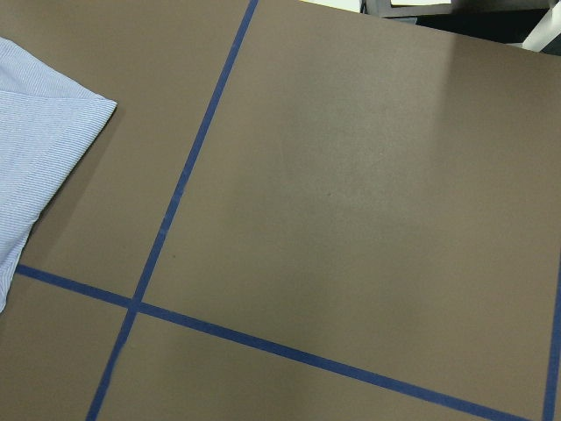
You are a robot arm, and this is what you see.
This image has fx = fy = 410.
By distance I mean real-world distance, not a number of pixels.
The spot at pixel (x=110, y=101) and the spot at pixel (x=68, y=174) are 9.5 cm apart.
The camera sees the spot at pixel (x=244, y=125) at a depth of 45.7 cm.
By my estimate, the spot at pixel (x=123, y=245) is 42.2 cm from the camera.
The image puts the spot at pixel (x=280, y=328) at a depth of 39.4 cm.
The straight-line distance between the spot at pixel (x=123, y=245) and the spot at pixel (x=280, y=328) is 18.3 cm.
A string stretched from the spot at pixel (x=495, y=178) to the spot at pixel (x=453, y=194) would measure 5.0 cm.
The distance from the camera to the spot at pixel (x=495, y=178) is 43.1 cm.
